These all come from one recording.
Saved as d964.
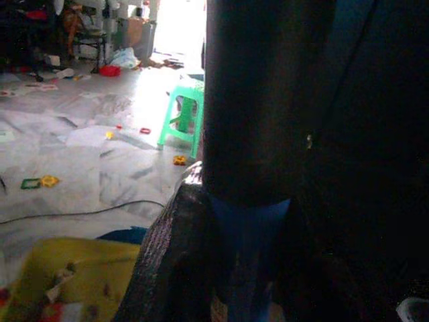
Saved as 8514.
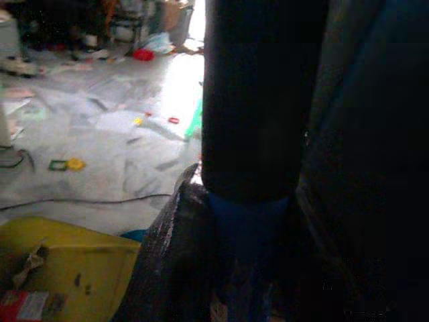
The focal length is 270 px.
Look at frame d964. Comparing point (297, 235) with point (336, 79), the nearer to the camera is point (297, 235).
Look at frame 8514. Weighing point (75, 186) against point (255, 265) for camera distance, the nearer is point (255, 265).
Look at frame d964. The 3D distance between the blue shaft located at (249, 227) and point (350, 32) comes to 61 centimetres.
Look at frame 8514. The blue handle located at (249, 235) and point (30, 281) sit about 58 centimetres from each other.
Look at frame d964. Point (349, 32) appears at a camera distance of 55 centimetres.
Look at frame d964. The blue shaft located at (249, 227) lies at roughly 7 centimetres from the camera.
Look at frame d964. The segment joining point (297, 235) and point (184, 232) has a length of 3 centimetres.
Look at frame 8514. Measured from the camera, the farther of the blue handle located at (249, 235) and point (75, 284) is point (75, 284).
